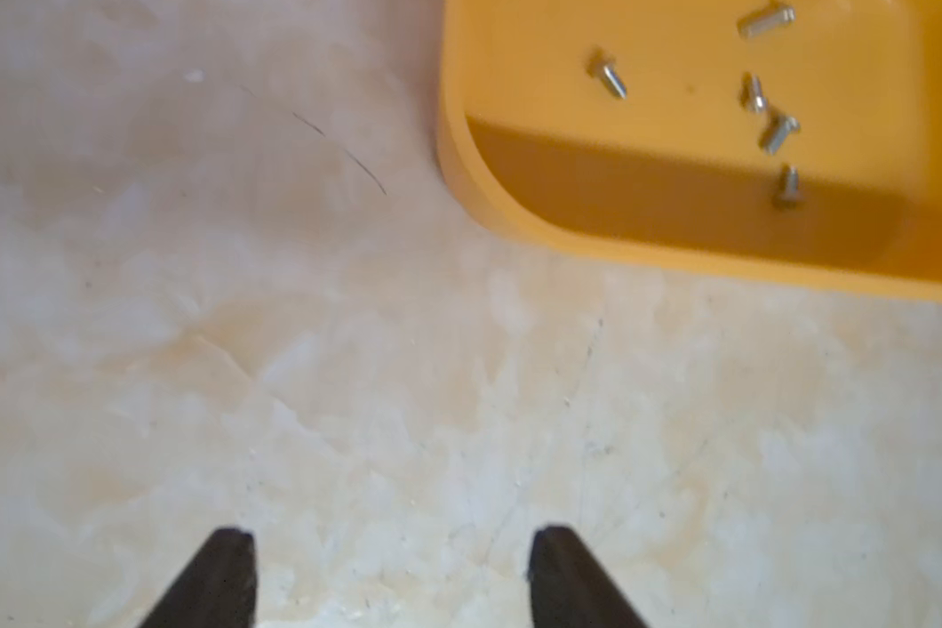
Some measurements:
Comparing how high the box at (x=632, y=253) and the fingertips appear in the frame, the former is higher.
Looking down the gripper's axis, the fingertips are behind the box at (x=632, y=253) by 0.095 m.
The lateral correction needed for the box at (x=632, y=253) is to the right.
